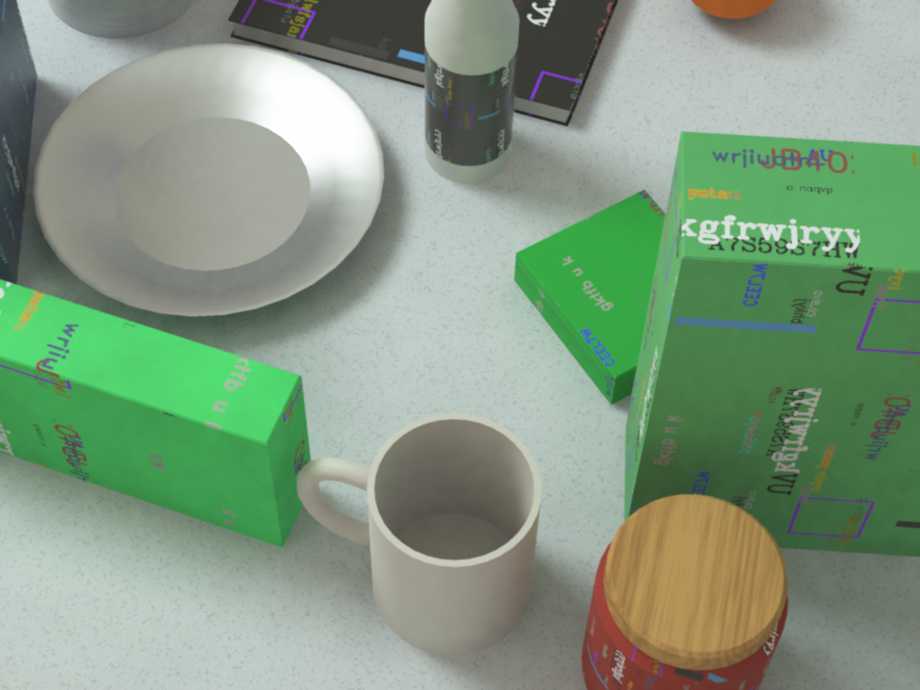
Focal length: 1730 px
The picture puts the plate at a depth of ninety-two centimetres.
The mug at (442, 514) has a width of nine centimetres.
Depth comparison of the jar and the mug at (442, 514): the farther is the mug.
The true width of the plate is eighteen centimetres.
